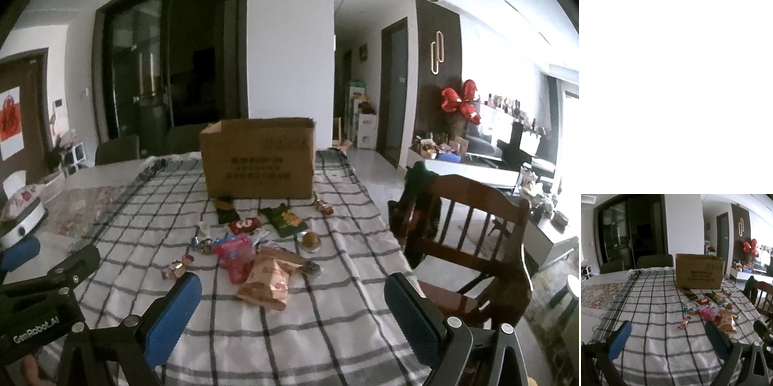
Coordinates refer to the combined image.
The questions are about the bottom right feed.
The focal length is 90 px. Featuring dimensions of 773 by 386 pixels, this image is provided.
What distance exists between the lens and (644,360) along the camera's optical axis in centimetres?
16.3

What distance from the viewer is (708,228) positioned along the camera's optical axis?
138.57 inches

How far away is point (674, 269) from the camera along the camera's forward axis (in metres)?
0.747

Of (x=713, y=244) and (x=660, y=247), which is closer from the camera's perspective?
(x=660, y=247)

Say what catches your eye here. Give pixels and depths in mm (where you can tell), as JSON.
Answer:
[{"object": "checked tablecloth", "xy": [654, 313], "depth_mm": 310}, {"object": "wooden chair", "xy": [766, 301]}, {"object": "pink packet", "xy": [706, 313], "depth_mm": 279}, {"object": "wrapped candy", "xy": [684, 322], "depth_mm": 255}, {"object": "open cardboard box", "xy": [699, 272], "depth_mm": 412}, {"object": "green bag", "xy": [715, 298], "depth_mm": 373}]

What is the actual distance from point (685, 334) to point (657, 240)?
64.73 inches

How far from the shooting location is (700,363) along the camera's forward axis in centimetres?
16.1

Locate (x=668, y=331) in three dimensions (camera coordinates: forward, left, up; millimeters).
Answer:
(247, 23, -117)

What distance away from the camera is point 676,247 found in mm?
1417

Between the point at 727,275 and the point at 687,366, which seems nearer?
the point at 687,366

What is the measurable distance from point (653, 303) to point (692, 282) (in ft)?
0.679

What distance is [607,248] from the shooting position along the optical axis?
1.421 m

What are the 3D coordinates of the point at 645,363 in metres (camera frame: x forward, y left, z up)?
(0.158, 0.069, -0.168)

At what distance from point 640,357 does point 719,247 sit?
380.5 centimetres

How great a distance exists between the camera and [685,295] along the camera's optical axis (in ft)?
1.350

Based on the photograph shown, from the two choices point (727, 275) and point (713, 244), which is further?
point (713, 244)

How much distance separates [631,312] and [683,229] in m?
1.449

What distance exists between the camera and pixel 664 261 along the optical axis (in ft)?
2.783
